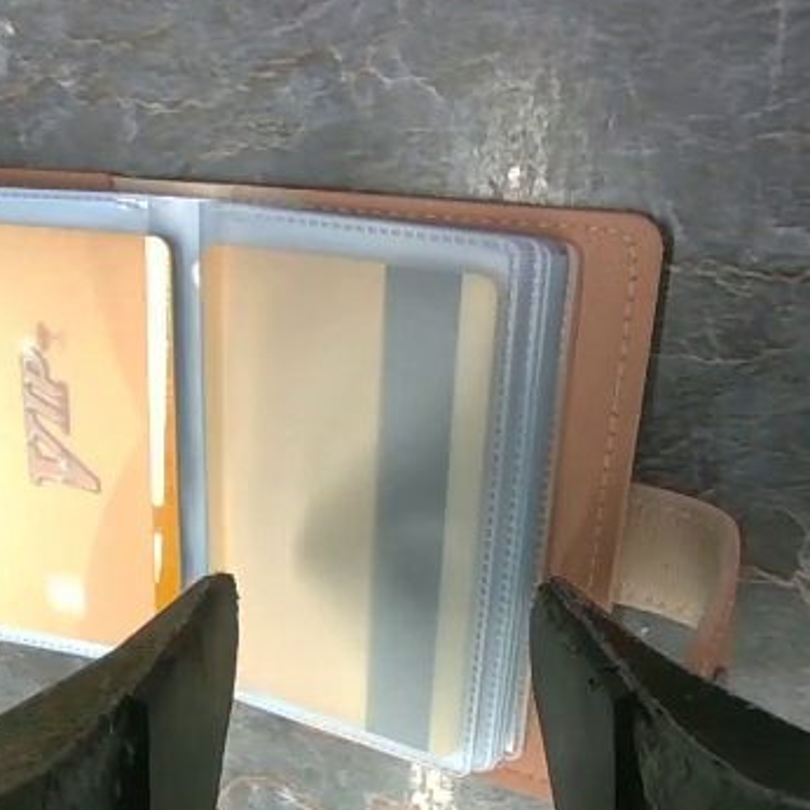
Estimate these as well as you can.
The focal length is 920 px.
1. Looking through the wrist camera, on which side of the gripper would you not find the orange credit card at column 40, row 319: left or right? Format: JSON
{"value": "right"}
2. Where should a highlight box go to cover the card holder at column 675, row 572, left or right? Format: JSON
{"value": "right"}
